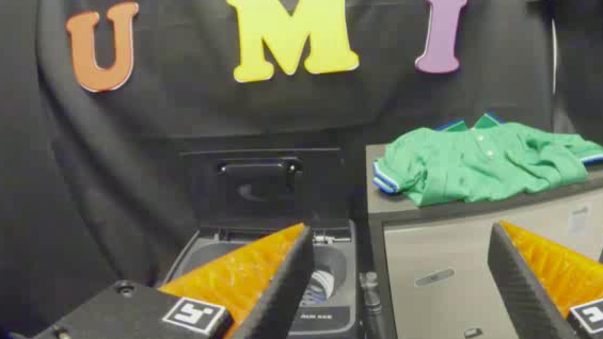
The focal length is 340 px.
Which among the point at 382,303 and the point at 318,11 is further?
the point at 318,11

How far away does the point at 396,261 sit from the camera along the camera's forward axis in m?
0.452

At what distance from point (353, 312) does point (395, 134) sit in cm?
65.3

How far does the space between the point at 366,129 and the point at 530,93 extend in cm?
54.1

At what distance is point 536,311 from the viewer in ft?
0.267

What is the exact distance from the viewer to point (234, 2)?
2.880 ft

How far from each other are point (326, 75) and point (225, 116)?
340mm

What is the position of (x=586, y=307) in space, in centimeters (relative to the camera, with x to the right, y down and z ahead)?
(7.2, 5.2, 6.5)

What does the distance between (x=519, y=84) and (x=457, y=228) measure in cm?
74.9

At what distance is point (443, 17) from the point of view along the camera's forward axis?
2.730ft

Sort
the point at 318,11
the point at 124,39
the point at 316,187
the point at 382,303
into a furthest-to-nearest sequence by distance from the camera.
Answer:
the point at 124,39 > the point at 318,11 > the point at 316,187 > the point at 382,303

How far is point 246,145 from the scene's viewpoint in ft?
3.474

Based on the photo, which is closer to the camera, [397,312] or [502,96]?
[397,312]

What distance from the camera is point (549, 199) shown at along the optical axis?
37.3 centimetres

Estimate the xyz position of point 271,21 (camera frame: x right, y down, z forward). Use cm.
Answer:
(-10.5, -46.2, 88.8)

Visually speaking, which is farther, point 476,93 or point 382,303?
point 476,93

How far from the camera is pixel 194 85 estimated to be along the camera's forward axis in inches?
39.42

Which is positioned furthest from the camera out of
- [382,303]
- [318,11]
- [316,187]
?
[318,11]

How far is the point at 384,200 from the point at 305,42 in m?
0.648

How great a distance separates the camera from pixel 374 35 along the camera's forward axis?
88.1cm

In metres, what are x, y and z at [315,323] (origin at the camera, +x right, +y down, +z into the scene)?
(0.000, 0.307, 0.538)

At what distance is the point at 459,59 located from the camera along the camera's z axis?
0.884 m

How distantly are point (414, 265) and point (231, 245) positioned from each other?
46.9 cm
